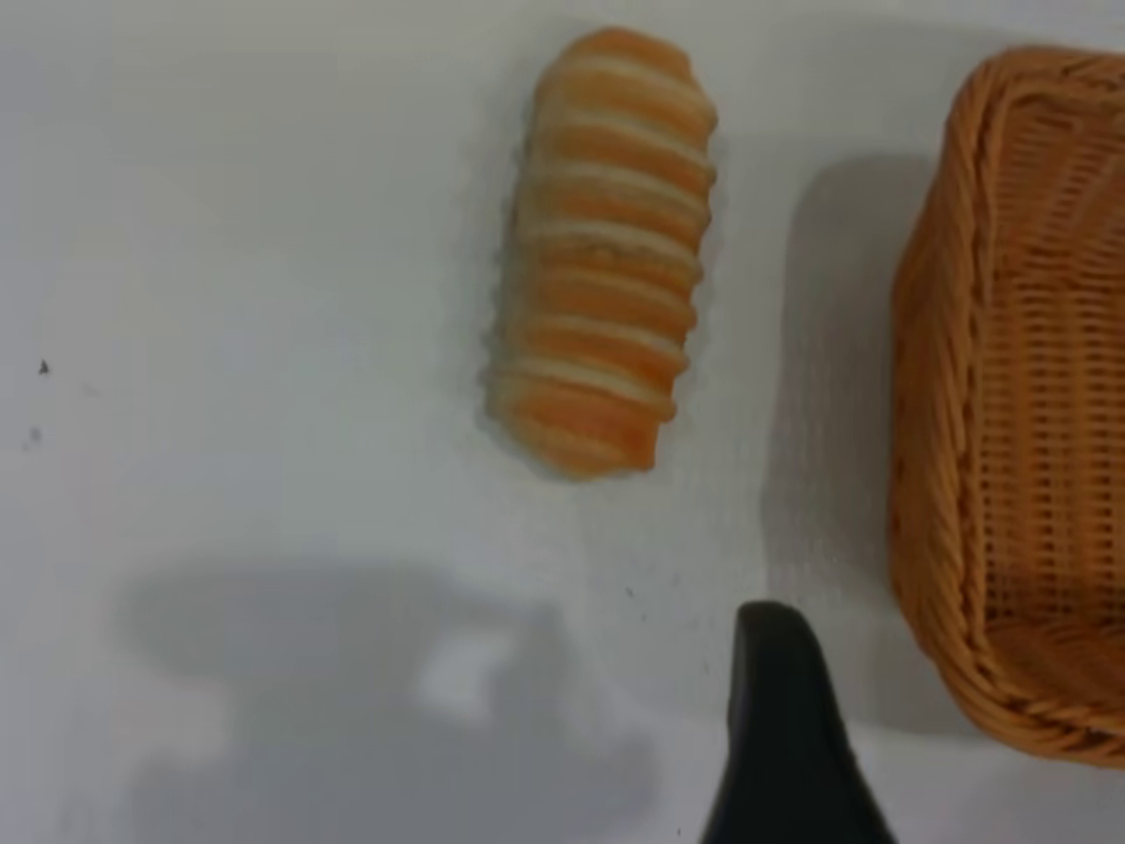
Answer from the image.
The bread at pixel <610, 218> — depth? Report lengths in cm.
33.0 cm, roughly.
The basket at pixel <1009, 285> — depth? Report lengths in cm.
38.8 cm, roughly.
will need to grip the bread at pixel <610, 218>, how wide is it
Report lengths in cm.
Something like 6.0 cm.
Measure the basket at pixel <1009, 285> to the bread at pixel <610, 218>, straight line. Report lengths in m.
They're about 0.156 m apart.
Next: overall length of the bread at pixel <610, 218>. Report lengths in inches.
I make the bread at pixel <610, 218> about 5.8 in.
